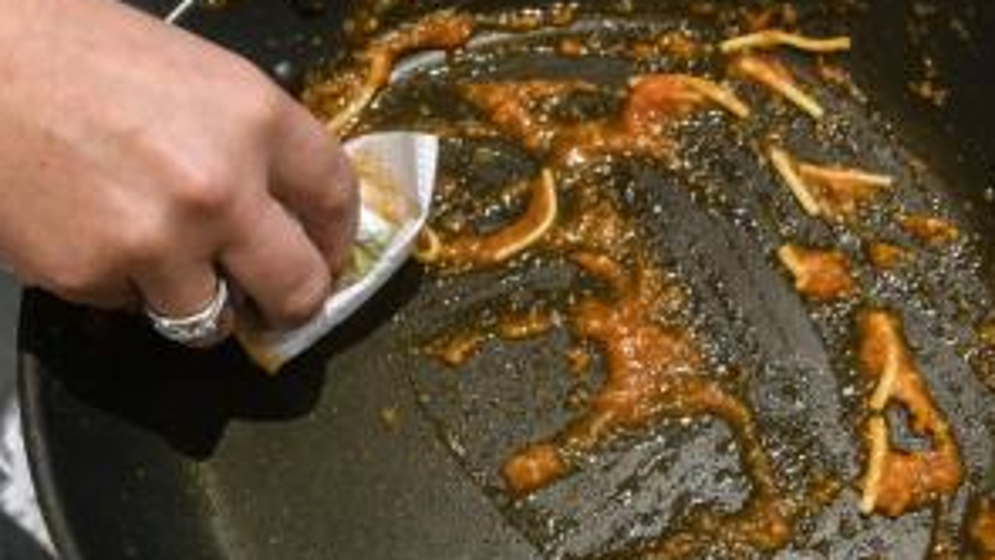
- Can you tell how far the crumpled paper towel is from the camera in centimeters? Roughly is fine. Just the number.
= 86
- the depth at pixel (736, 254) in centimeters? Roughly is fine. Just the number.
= 90
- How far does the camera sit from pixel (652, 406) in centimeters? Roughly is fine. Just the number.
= 87
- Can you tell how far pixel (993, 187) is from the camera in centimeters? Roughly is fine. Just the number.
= 89
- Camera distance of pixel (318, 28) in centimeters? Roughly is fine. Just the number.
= 93
